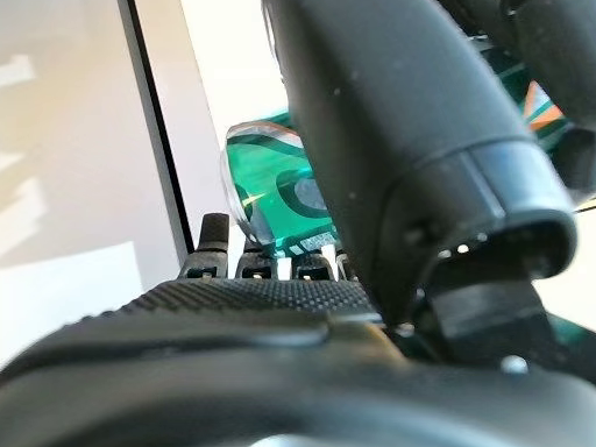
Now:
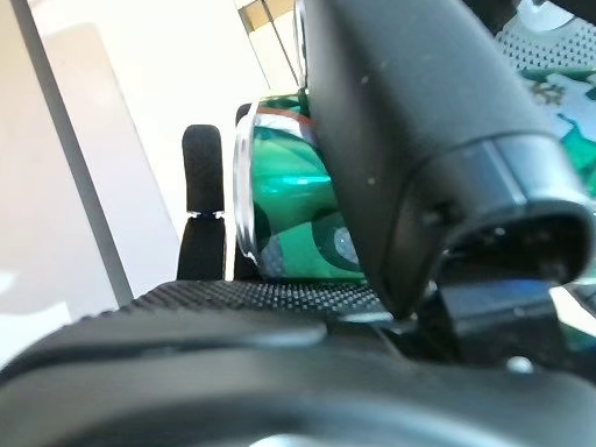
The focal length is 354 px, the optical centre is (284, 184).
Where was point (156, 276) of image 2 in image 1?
hidden
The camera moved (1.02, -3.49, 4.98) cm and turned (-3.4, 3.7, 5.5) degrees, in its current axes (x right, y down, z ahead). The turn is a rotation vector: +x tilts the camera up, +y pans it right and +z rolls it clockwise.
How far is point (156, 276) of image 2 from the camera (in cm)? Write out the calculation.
In image 1: hidden, so can't triangulate
Depth by eye ≈ 19.9 cm
